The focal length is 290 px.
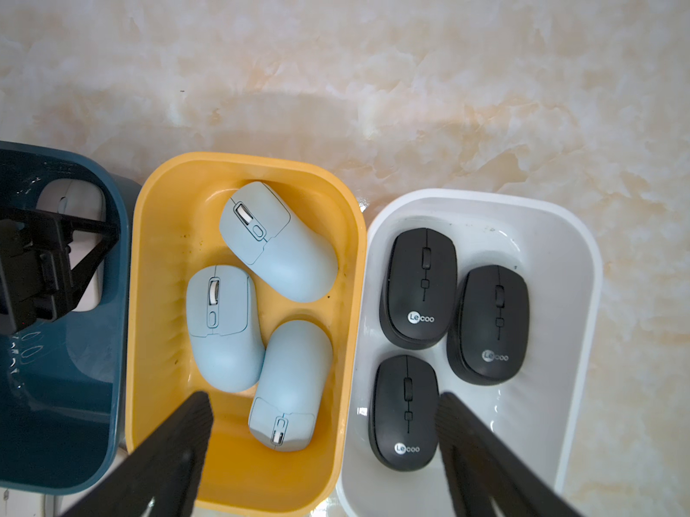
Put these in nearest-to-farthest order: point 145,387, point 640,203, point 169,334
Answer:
point 145,387 → point 169,334 → point 640,203

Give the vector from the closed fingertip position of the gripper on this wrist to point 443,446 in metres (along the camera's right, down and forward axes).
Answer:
(0.038, 0.008, 0.000)

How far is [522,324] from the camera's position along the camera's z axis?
0.248 meters

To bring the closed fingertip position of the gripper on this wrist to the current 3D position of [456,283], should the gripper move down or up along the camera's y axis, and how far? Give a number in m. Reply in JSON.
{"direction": "up", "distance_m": 0.029}

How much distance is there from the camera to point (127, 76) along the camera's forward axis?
0.777 ft

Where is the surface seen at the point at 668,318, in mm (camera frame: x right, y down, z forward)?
(288, 50, 283)

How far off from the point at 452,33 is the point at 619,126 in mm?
161

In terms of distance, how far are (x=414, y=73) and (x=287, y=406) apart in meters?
0.279

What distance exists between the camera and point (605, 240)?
0.272m

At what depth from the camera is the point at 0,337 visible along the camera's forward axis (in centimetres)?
23.7

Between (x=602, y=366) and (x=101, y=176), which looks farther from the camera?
(x=602, y=366)

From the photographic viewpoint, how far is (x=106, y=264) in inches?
9.85

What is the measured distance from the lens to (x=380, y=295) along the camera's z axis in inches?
10.21

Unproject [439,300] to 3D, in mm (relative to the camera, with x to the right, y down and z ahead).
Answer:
(74, 31, 238)

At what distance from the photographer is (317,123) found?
0.250 m

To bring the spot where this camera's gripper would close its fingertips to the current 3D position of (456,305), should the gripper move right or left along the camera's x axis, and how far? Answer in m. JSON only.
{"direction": "right", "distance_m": 0.100}

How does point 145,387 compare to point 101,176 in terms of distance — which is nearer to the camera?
point 101,176

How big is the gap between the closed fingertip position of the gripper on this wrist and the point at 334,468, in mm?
144

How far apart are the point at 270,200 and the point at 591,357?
31.7 centimetres

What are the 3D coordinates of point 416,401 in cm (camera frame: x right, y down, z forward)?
(5.9, 11.1, 25.1)

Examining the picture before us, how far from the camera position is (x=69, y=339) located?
0.834 feet

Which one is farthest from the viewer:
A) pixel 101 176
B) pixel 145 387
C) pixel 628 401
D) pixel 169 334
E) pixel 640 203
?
pixel 628 401

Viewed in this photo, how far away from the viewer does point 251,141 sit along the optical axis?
248mm

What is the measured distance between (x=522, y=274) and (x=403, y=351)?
12.1 cm

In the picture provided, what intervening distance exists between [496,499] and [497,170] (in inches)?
9.55

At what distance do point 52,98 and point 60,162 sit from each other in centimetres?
9.3

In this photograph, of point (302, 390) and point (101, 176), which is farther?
point (302, 390)
